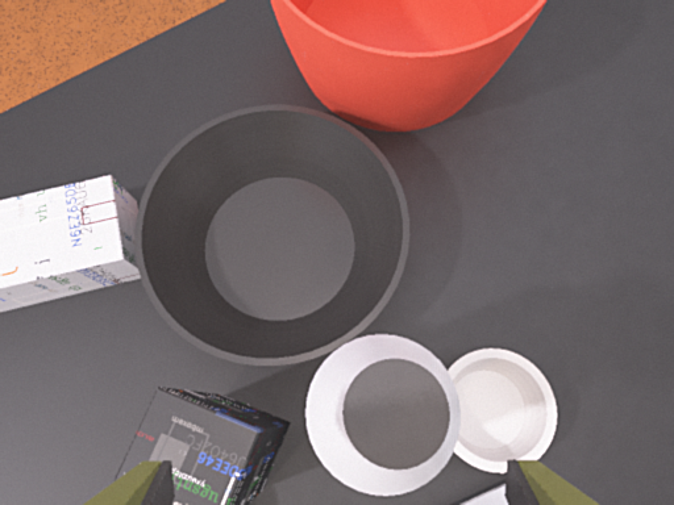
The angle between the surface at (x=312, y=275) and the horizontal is 0°.
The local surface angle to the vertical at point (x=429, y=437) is 90°.
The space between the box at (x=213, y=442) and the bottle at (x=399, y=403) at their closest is 0.6 inches.
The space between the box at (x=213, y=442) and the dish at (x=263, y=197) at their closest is 0.7 inches.
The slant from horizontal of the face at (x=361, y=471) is 65°.
